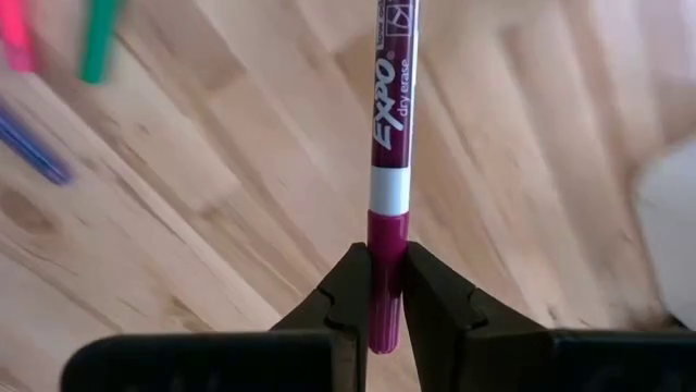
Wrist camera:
Question: Looking at this photo, what's the depth of the surface at [7, 271]?
Options: 21.1 centimetres | 42.5 centimetres | 10.5 centimetres | 5.2 centimetres
Answer: 21.1 centimetres

Question: Please tell me the depth of the maroon cap located at [388, 142] as seen from the camera.
Options: 8.6 centimetres | 14.3 centimetres
Answer: 8.6 centimetres

Question: Compute the depth of the surface at [400, 277] in camera coordinates.
Options: 50.8 centimetres | 29.3 centimetres | 16.9 centimetres | 9.7 centimetres
Answer: 9.7 centimetres

Question: If I drew a straight line from the surface at [50, 369] to the maroon cap located at [388, 142], how long would it be?
Options: 62.4 centimetres | 30.1 centimetres
Answer: 30.1 centimetres

